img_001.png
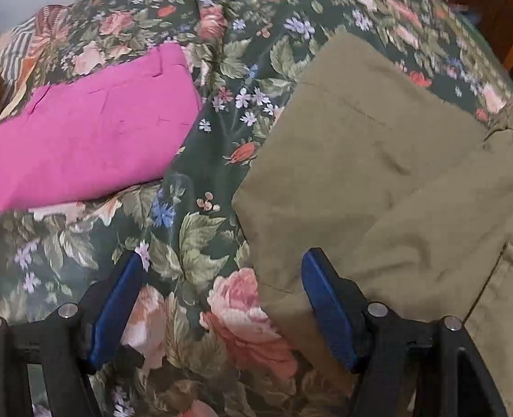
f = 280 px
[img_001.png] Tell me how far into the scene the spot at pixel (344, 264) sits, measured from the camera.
4.8 inches
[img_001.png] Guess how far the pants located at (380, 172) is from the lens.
5.6 inches
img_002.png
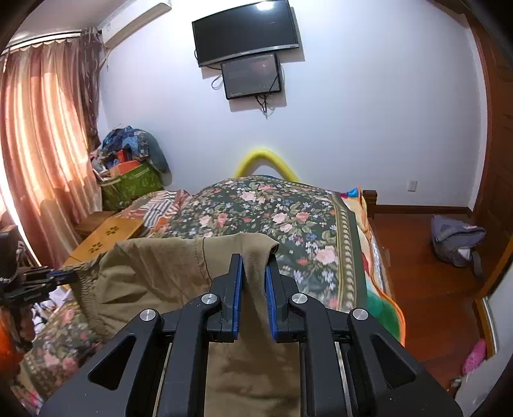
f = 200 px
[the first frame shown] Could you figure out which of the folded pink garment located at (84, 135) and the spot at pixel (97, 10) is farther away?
the spot at pixel (97, 10)
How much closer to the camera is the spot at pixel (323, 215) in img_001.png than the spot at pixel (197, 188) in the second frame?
65.1 inches
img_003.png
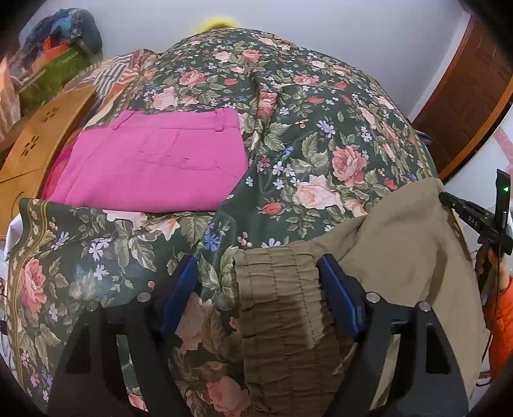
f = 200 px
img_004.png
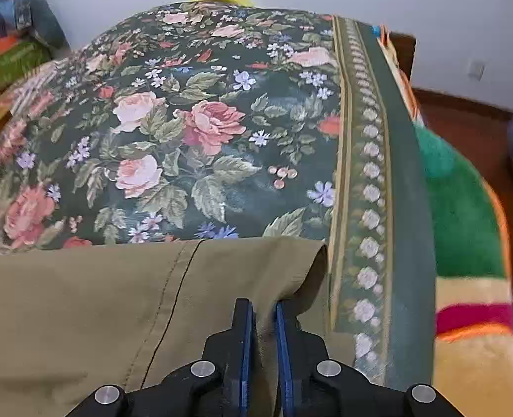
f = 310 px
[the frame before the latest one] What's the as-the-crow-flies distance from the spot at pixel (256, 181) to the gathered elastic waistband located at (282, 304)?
5.2 inches
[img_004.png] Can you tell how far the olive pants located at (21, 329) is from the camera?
4.4 inches
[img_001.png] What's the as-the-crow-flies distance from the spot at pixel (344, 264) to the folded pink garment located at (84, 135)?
8.4 inches
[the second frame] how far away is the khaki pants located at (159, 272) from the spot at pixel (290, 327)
5.6 inches
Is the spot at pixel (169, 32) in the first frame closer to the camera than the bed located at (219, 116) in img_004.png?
no
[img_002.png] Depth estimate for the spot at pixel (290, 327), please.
2.6 inches
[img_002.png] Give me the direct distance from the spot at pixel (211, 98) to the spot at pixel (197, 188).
32.3 inches
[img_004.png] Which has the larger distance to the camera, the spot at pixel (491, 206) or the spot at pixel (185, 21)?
the spot at pixel (185, 21)
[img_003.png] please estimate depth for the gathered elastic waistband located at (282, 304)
4.1 inches
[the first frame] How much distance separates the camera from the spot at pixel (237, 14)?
9.4 inches
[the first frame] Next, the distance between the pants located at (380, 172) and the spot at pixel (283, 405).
4.9 inches
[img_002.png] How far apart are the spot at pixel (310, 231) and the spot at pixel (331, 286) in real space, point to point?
6.8 inches
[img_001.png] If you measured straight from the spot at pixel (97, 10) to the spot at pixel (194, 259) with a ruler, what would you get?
18.2 inches
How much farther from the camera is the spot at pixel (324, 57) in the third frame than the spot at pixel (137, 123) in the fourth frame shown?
8.3 inches
